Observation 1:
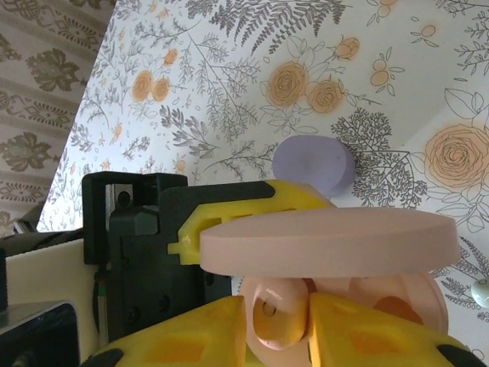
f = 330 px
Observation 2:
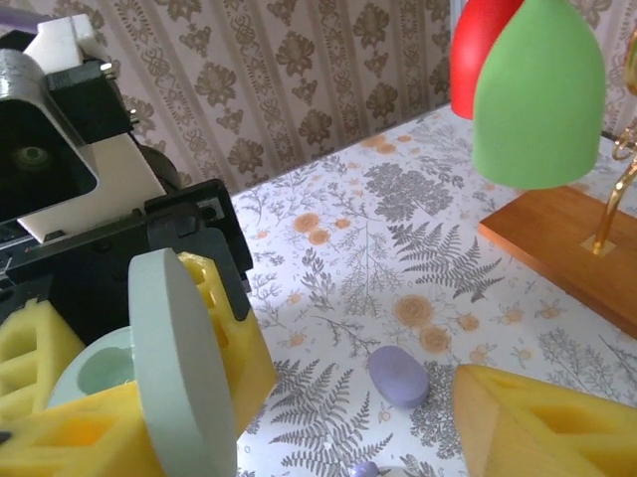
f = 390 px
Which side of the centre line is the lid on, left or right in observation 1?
right
